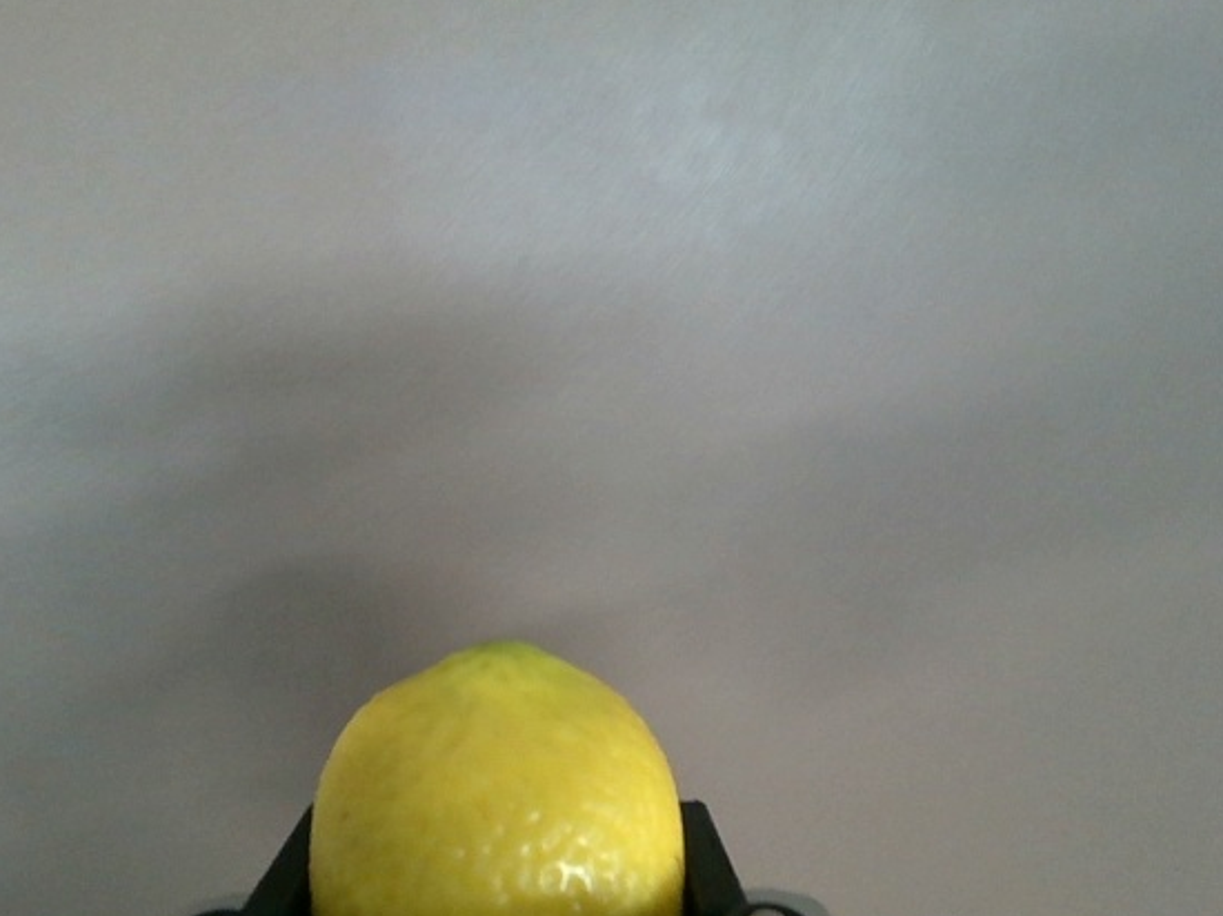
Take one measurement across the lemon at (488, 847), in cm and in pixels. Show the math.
Real size ≈ 5.6 cm
Opposite edges: (312, 847), (681, 847)
Apparent size = 681 - 312 = 369 px
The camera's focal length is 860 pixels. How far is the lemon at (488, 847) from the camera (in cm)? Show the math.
Depth = focal length · real size / apparent size = 860 · 5.6 / 369 = 13.1 cm
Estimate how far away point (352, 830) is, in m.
0.125
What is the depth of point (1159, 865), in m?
0.305
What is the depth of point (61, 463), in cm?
23.8
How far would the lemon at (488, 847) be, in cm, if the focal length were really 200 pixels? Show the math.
Depth = focal length · real size / apparent size = 200 · 5.6 / 369 = 3.0 cm
